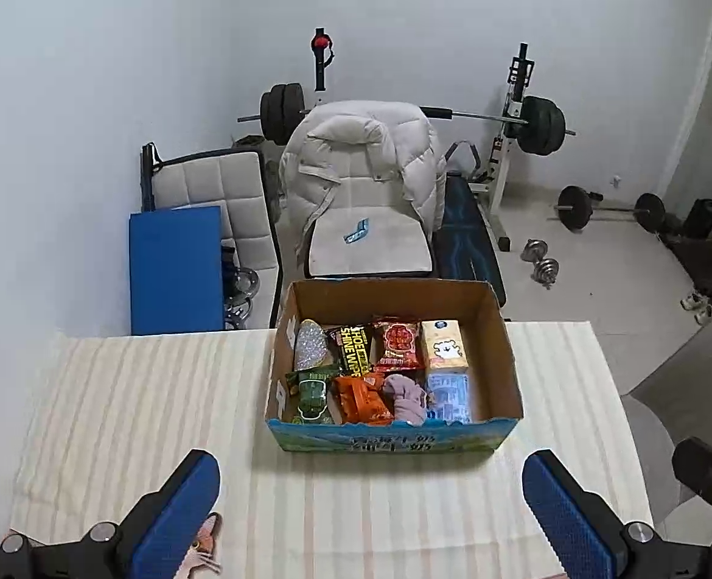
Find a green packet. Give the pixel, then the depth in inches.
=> [312, 396], 20.9 inches
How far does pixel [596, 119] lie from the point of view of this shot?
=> It's 75.0 inches away.
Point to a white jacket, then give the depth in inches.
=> [361, 168], 55.7 inches
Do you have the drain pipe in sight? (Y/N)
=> N.
